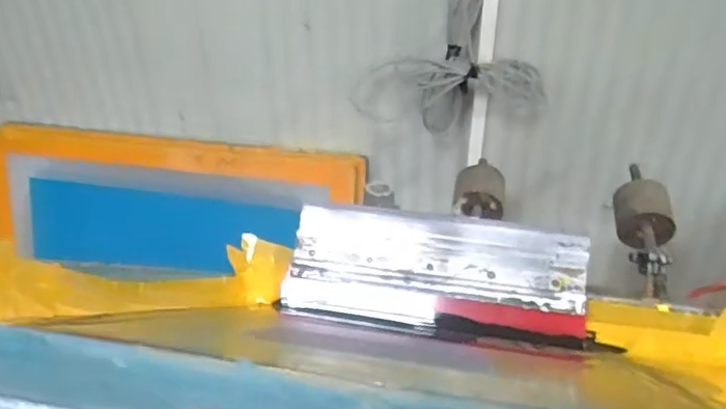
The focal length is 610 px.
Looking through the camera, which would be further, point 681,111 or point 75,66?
point 75,66

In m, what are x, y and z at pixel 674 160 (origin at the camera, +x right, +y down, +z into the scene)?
(0.548, -0.078, 1.066)

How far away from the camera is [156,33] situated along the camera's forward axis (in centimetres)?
115.4

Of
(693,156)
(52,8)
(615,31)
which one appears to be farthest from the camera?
(52,8)

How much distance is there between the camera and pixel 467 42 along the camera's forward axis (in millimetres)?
975

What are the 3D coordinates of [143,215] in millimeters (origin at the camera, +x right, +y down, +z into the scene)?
(-468, 23, 1293)

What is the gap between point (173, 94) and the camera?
4.003 feet

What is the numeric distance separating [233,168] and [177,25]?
289 mm

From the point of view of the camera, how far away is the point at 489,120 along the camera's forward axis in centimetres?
107.5

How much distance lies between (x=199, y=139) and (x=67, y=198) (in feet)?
1.11

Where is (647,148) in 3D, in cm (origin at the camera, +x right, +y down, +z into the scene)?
(50.1, -9.8, 106.5)

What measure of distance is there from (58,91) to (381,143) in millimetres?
709

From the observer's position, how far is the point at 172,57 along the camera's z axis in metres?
1.17

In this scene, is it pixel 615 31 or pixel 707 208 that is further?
pixel 707 208

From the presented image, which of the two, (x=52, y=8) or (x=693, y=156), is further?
(x=52, y=8)

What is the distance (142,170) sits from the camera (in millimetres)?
1268

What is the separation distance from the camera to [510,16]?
3.217 feet

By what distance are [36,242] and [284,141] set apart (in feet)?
2.02

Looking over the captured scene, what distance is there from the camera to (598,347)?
657 millimetres

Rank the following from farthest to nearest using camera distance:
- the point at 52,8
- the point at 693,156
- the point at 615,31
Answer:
the point at 52,8 > the point at 693,156 > the point at 615,31

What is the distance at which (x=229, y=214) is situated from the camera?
1.24m

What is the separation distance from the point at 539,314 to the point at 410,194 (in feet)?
1.84

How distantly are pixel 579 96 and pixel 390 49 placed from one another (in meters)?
0.33
